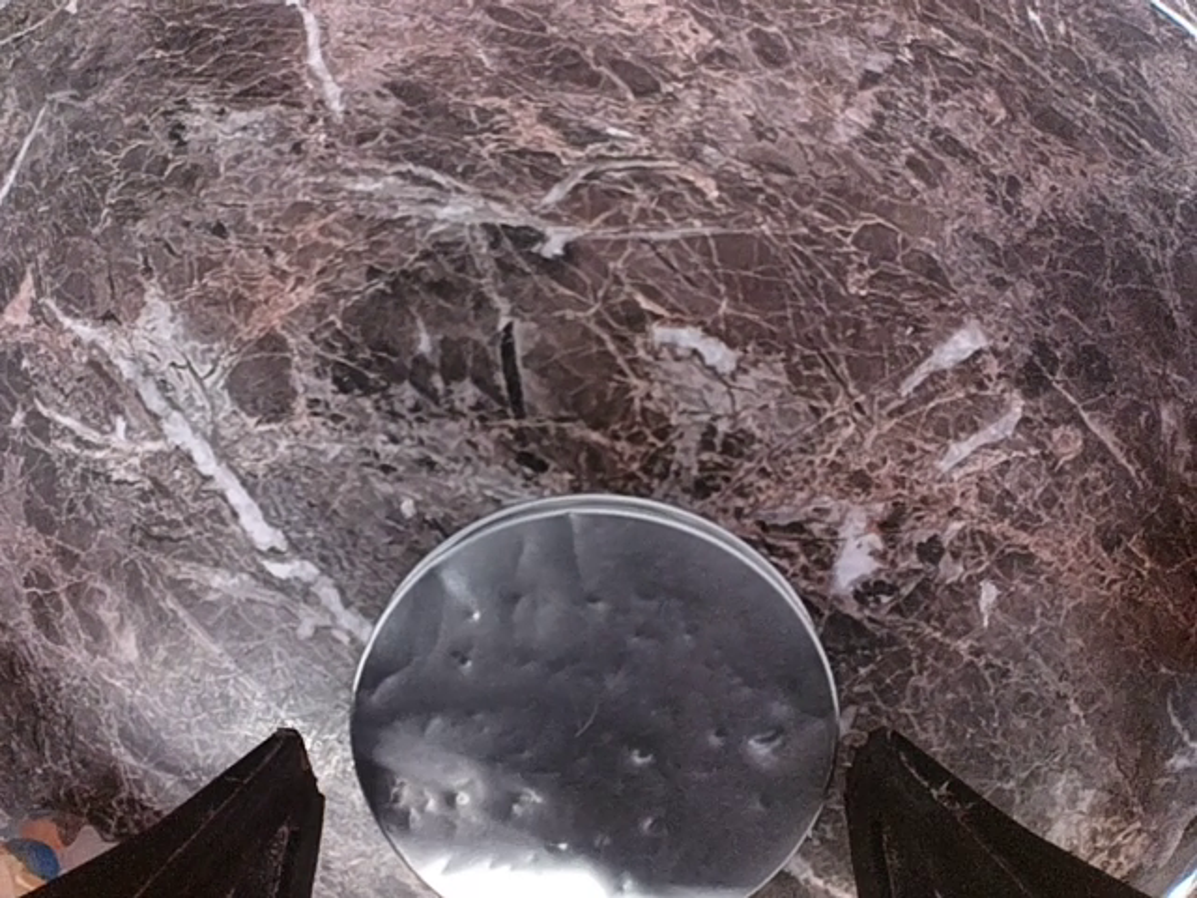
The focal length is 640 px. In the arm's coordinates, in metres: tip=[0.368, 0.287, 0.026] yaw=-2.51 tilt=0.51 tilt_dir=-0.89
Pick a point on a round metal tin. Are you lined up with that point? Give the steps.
Round metal tin: pixel (595, 715)
Where the gripper would land: (583, 775)
Error right in the picture ≈ 0.001 m
Error up in the picture ≈ 0.012 m
Picture right, in the arm's axes = (cos(yaw), sin(yaw)) = (cos(-2.51), sin(-2.51)) = (-0.807, -0.590)
Picture up, in the arm's axes = (-sin(yaw), cos(yaw)) = (0.590, -0.807)
Move = error right * picture right + error up * picture up = 0.001 * (-0.807, -0.590) + 0.012 * (0.590, -0.807) = (0.006, -0.010) m
Goal = tip + move = (0.368, 0.287) + (0.006, -0.010) = (0.374, 0.277) m
Distance to move = sqrt(0.006^2 + (-0.010)^2) = 0.012 m
Lined up (within 0.02 m)? 0.012 < 0.02, so yes
